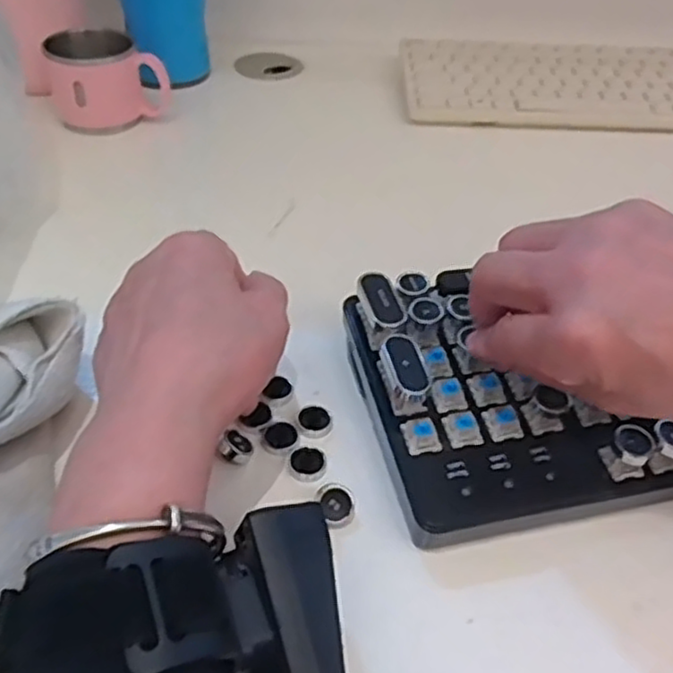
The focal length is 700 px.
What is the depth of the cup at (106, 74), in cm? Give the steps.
Edges: (48, 78), (169, 78)
Physical size ≈ 9.2 cm
Size in pixels = 169 - 48 = 121 px
Depth = focal length * physical size / size in pixels = 700 * 9.2 / 121 = 53.2 cm
